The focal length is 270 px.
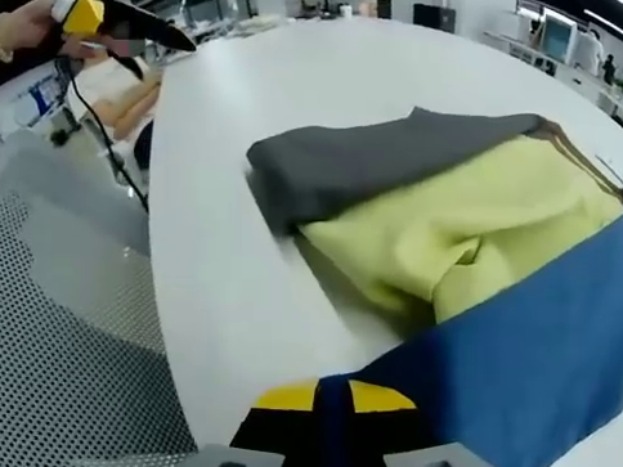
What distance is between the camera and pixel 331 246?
0.14 m

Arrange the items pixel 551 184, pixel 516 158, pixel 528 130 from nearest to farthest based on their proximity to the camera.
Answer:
pixel 551 184, pixel 516 158, pixel 528 130

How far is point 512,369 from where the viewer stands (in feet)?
0.25

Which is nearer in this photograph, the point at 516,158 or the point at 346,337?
the point at 346,337

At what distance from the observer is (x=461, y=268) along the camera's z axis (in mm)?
106

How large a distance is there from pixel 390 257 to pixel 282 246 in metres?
0.08

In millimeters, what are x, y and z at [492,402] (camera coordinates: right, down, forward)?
(68, 63, 71)

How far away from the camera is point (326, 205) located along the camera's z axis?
16.6 cm

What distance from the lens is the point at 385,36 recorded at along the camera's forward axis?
0.66 metres

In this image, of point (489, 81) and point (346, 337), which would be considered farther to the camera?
point (489, 81)

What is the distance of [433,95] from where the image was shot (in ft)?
1.05

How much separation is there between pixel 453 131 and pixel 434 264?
17.7 centimetres

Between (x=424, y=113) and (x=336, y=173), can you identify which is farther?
(x=424, y=113)

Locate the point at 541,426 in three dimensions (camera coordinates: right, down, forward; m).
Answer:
(0.102, 0.084, 0.065)

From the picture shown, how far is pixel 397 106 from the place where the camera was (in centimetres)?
29.6

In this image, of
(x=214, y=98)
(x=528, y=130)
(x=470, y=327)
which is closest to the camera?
(x=470, y=327)

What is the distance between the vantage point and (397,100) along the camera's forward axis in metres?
0.31

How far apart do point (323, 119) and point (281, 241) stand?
172 mm

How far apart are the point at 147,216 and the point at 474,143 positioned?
31.2 centimetres

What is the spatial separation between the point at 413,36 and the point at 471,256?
0.93m

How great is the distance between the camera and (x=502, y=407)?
0.230 ft

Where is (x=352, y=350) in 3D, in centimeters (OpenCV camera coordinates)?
(2.0, 5.8, 12.5)

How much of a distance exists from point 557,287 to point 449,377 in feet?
0.29
